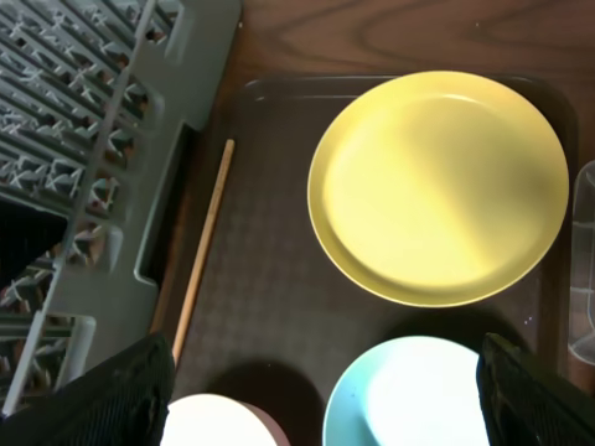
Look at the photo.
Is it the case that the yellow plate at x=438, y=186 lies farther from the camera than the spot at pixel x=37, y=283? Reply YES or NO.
NO.
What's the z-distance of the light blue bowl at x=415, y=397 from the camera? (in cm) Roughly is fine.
27 centimeters.
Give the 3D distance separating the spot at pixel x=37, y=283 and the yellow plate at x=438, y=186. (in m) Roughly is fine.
0.38 meters.
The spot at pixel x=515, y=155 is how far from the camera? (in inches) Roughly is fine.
11 inches.
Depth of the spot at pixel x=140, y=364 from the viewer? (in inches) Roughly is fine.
3 inches.
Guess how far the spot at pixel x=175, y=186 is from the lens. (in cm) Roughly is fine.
38 centimeters.
